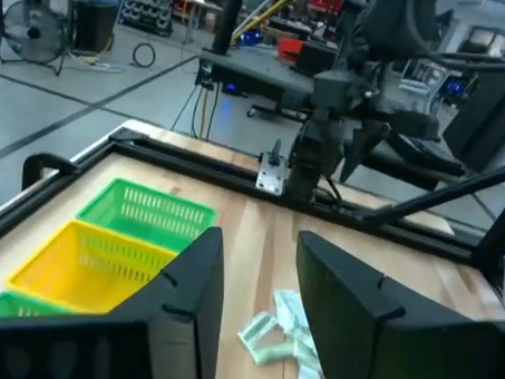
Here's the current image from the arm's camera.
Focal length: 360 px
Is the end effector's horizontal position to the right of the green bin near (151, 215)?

Yes.

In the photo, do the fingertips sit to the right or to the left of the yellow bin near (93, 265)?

Right.

